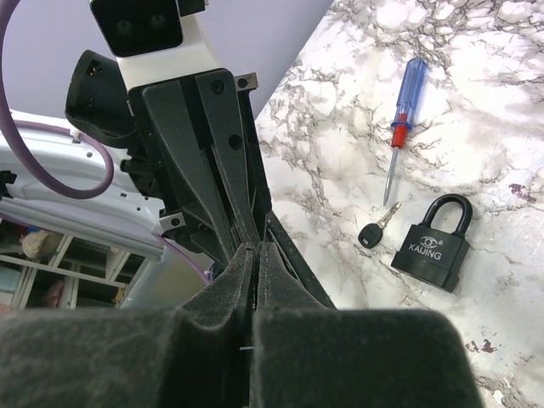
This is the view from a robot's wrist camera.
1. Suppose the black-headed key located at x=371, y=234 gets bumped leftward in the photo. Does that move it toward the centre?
yes
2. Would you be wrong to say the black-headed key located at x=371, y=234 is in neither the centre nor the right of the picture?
yes
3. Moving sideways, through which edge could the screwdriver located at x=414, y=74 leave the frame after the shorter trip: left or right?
right
